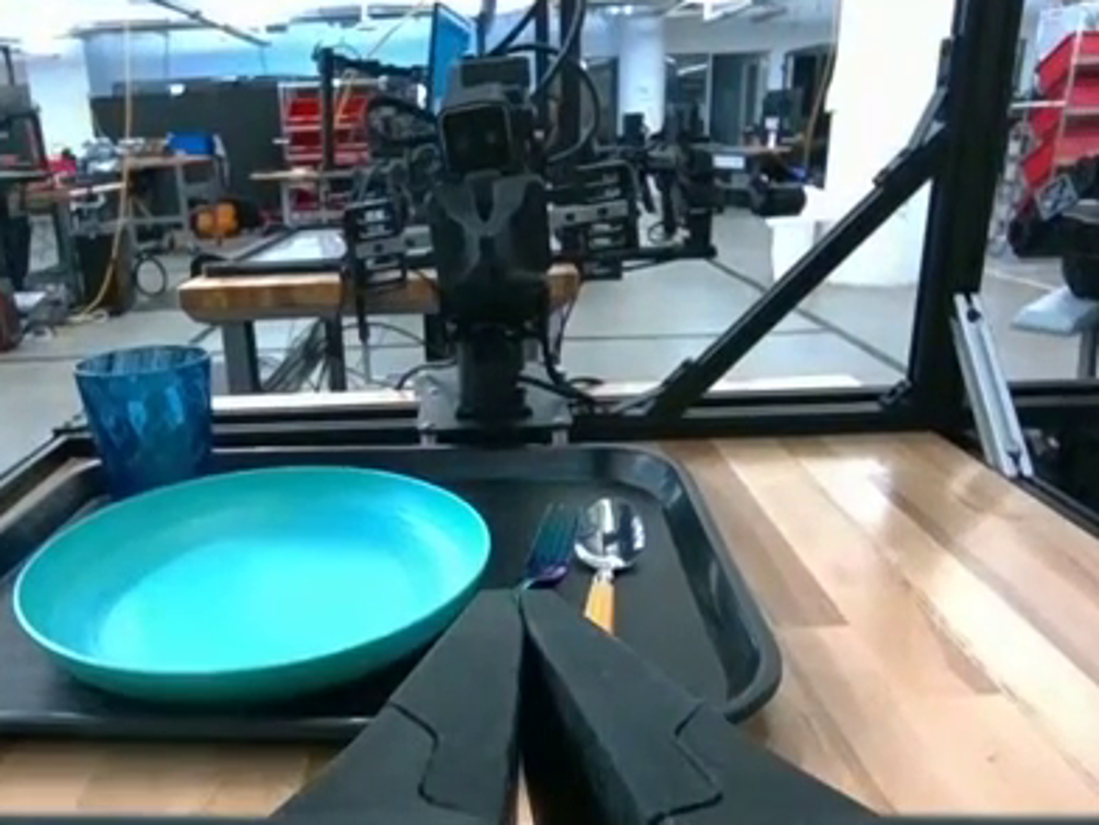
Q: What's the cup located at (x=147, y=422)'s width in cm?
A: 8.1 cm or so.
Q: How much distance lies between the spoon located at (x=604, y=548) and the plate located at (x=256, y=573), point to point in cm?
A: roughly 21.4 cm
